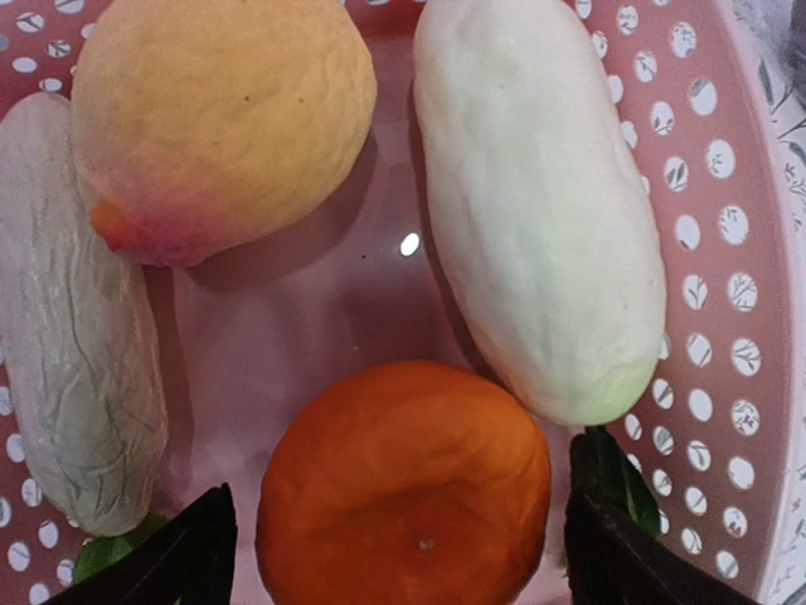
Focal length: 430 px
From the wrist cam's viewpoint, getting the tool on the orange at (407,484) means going up.
